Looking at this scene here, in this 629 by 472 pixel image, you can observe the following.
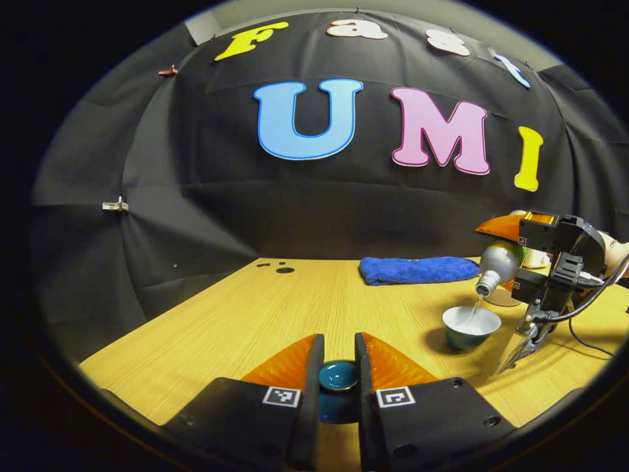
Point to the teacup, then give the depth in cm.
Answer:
[470, 326], 19.6 cm

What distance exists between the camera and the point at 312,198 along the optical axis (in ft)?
2.069

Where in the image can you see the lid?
[338,383]

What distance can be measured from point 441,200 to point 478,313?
0.492 m

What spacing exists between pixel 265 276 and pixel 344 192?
358mm

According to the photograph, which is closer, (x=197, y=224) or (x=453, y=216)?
(x=453, y=216)

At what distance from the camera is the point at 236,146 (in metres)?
0.583

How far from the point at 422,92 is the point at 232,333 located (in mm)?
870

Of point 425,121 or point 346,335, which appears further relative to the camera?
point 425,121

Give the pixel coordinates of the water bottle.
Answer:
[498,265]

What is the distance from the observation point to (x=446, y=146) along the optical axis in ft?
1.681

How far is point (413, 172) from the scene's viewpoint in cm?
56.4

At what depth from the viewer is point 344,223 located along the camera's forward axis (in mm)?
648

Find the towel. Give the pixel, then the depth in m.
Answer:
(419, 270), 0.479 m

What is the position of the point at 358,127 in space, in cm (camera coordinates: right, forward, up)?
(12.2, 54.0, 36.9)

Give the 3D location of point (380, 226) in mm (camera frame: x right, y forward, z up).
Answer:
(206, 636, 35)

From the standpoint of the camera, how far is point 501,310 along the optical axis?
24.9 cm

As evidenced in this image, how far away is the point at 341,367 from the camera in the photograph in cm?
9.0

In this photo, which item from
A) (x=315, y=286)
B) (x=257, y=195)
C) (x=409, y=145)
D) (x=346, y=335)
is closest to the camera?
(x=346, y=335)

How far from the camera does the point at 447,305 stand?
321 mm

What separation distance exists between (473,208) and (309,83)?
0.732m
